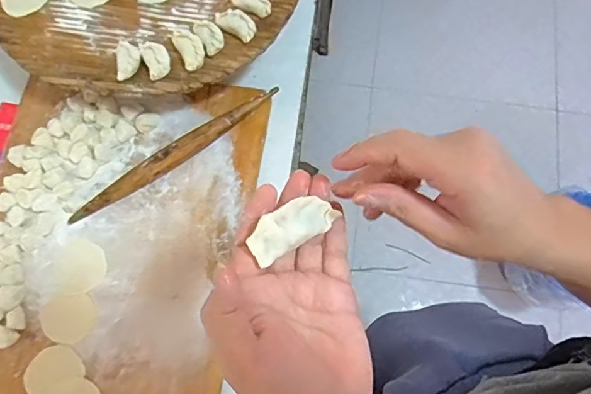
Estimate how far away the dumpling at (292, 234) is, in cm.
27.8
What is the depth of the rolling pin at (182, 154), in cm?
66.2
